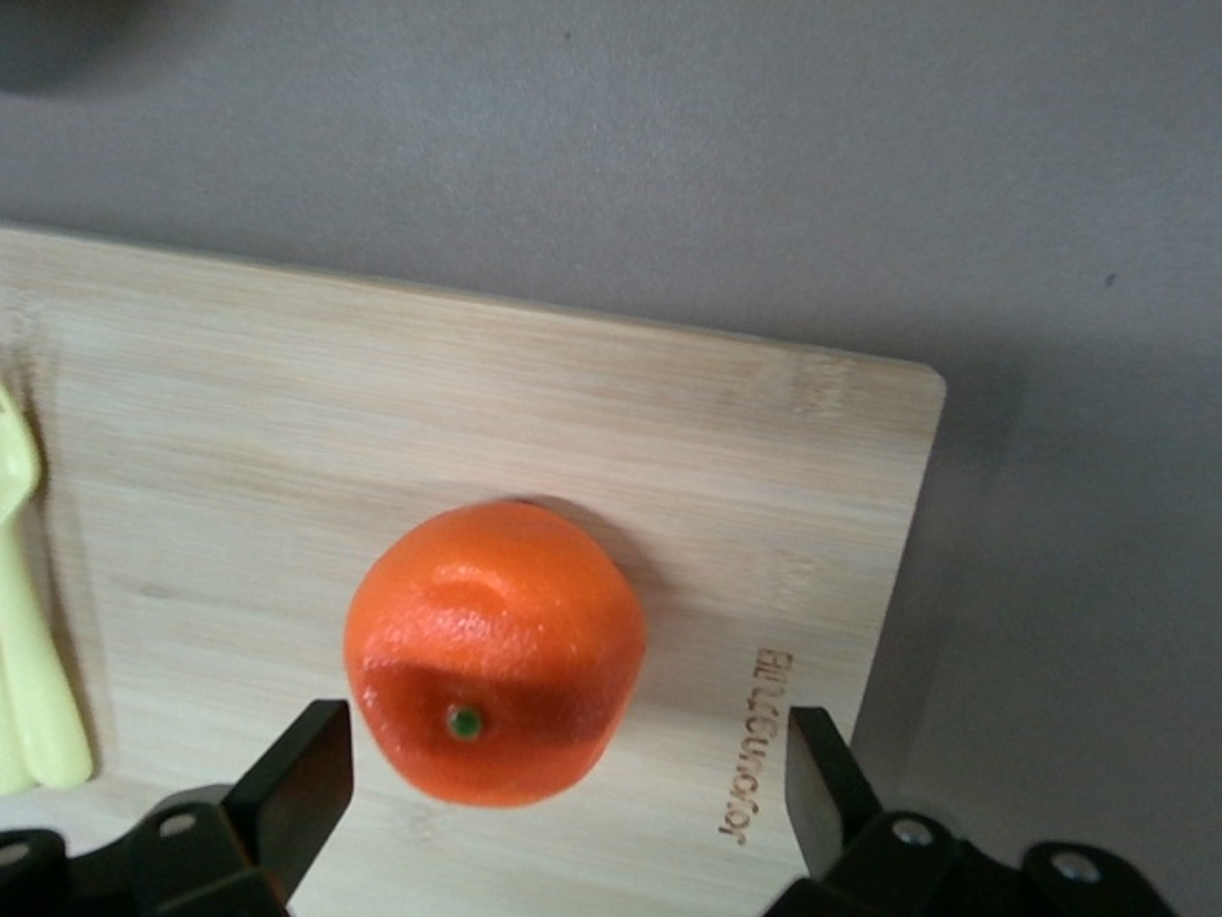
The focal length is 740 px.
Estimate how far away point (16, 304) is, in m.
0.22
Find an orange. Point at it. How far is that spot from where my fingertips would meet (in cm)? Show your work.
Where the fingertips would meet: pixel (570, 746), depth ≈ 16.4 cm
Orange: pixel (493, 639), depth ≈ 16.6 cm
Ahead = object depth - fingertip depth = 16.6 - 16.4 = 0.2 cm
Right of the fingertips ≈ -1.7 cm
Down from the fingertips ≈ -2.4 cm
Total distance = √(ahead² + right² + down²) = √(0.2² + (-1.7)² + (-2.4)²) = 2.9 cm
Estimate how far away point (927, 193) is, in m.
0.19
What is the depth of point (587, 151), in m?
0.20
